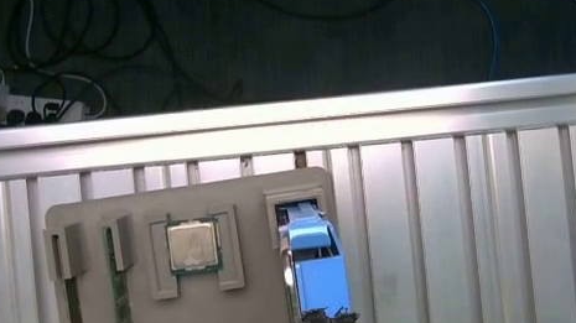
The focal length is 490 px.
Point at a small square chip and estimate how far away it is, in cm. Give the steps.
Location: (192, 239)
Edges: (190, 220), (196, 273)
Size in pixels = √((196 − 190)² + (273 − 220)²) = 53 px
Physical size ≈ 3.7 cm
Distance from the camera = focal length × physical size / size in pixels = 490 × 3.7 / 53 = 34.2 cm
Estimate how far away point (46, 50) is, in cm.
117.2
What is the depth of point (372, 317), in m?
0.358
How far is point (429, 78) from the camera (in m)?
1.171
